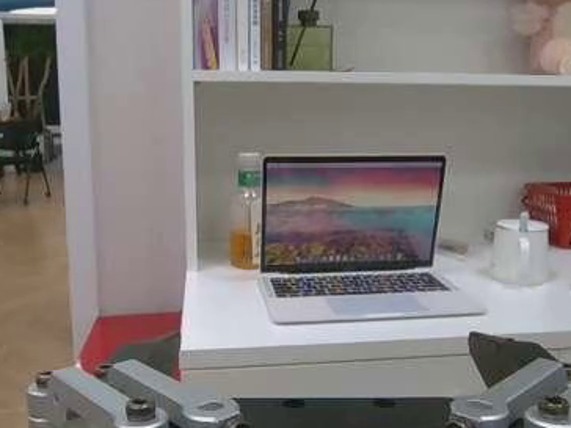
**Question:** What's the camera depth reading for the spot at pixel (x=41, y=262)?
1) 861 centimeters
2) 393 centimeters
**Answer:** 2) 393 centimeters

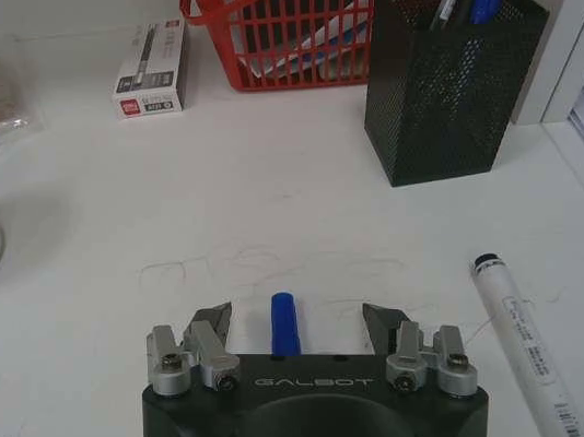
**Question:** What's the camera depth reading for the spot at pixel (x=577, y=231)?
1) 18 centimeters
2) 26 centimeters
**Answer:** 2) 26 centimeters

